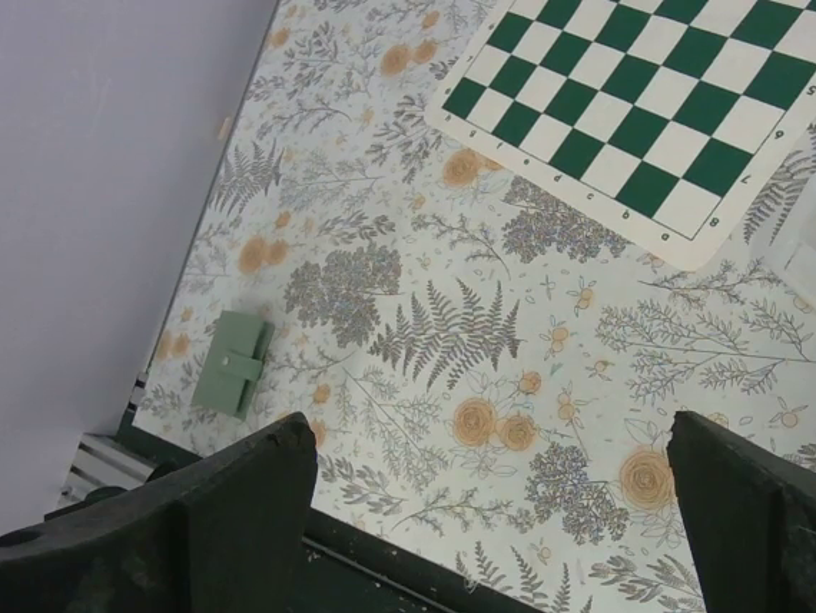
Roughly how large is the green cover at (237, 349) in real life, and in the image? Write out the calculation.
Actual span ≈ 10.4 cm
Edge pixels: (218, 411), (249, 315)
Span in pixels = √((249 - 218)² + (411 - 315)²) = 101 px
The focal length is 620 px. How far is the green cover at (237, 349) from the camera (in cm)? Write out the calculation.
Depth = focal length × actual span / span in pixels = 620 × 10.4 / 101 = 63.8 cm
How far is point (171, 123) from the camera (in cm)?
80.1
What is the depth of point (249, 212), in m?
0.715
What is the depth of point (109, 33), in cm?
72.3
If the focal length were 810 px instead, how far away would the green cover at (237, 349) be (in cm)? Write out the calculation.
Depth = focal length × actual span / span in pixels = 810 × 10.4 / 101 = 83.4 cm
